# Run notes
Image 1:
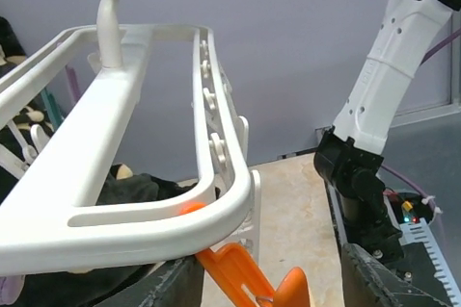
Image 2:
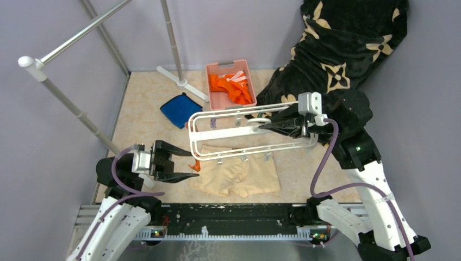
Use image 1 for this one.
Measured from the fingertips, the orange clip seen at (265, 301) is 17 millimeters away.
